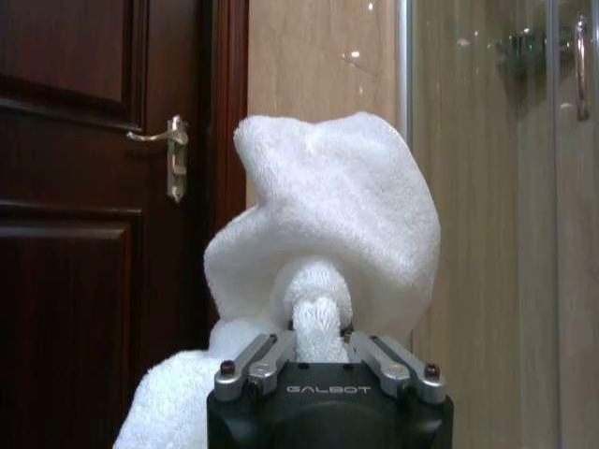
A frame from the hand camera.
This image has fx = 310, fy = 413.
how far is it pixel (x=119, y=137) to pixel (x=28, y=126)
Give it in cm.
about 14.7 centimetres
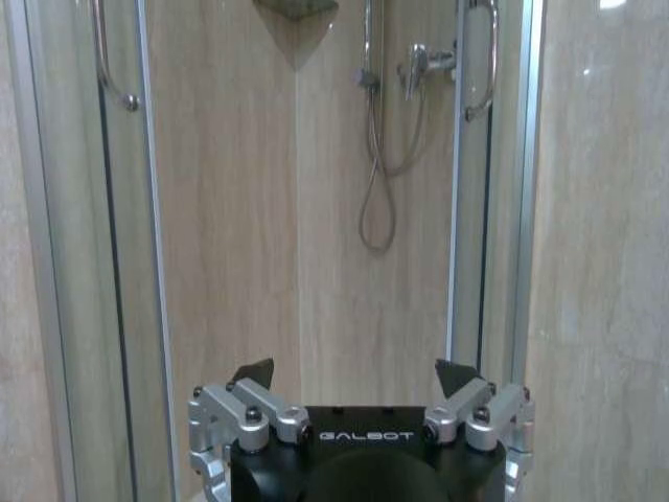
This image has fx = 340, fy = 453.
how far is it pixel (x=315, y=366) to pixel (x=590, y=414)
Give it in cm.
about 94.6 centimetres
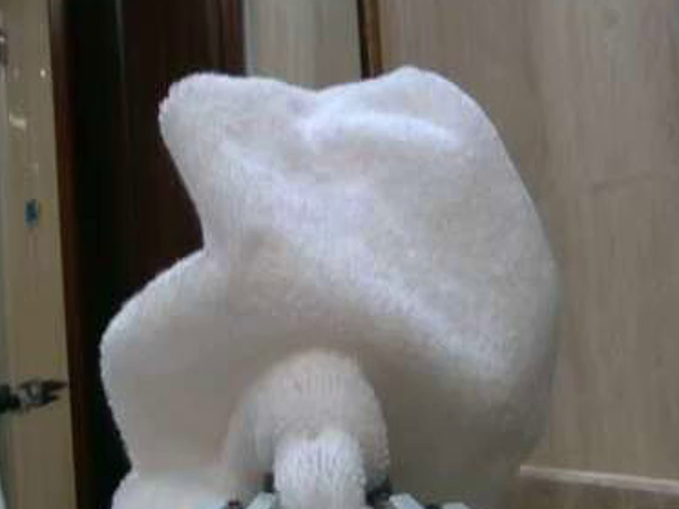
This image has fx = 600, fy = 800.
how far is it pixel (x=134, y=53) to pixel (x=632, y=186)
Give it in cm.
about 123.9 centimetres
